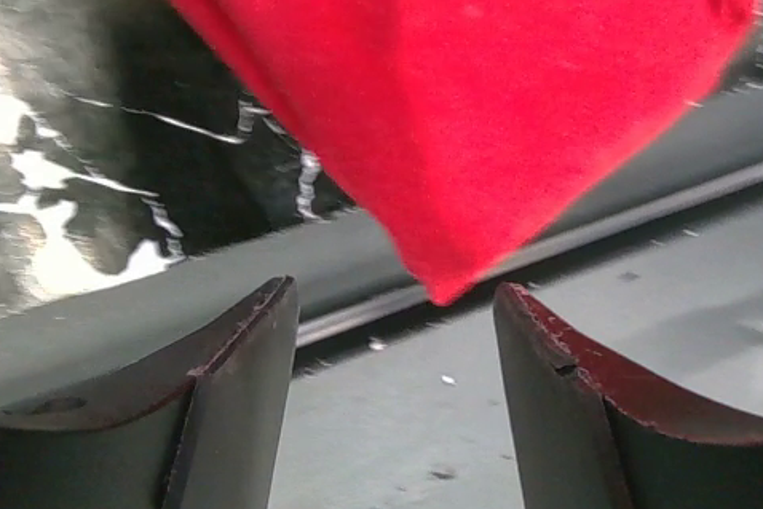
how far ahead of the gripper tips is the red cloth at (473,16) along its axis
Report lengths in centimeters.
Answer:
3.5 centimeters
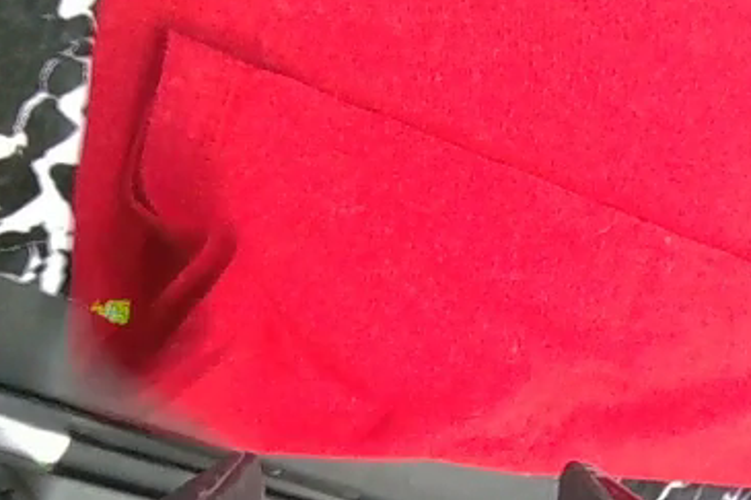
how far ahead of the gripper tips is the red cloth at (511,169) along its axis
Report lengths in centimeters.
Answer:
17.3 centimeters
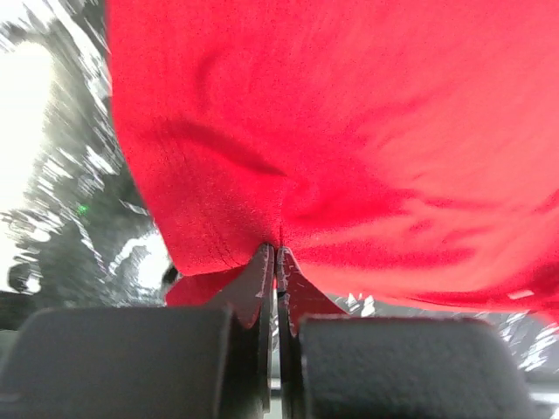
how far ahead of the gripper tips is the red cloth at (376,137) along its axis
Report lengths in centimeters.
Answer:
9.1 centimeters
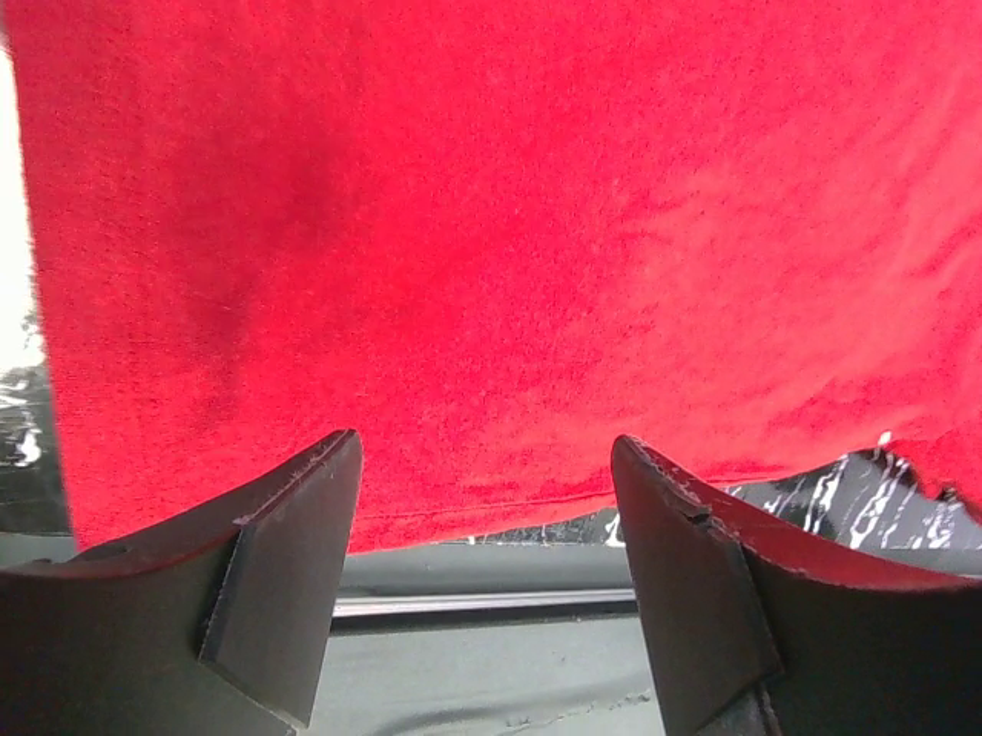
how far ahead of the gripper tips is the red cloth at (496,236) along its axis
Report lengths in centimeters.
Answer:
8.3 centimeters
